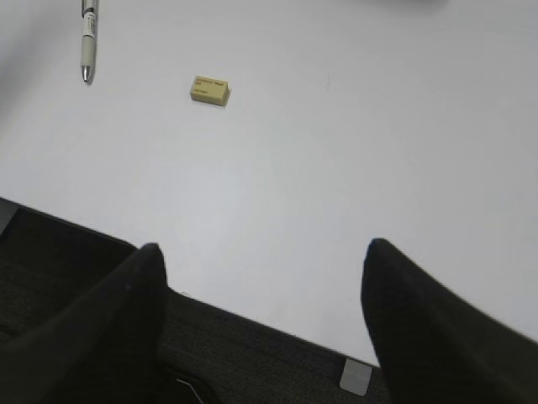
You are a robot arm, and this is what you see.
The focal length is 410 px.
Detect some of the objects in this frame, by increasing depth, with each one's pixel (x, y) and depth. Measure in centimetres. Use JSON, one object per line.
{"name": "small yellow box", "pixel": [203, 89], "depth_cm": 38.2}
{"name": "white pen", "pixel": [88, 29], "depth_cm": 41.8}

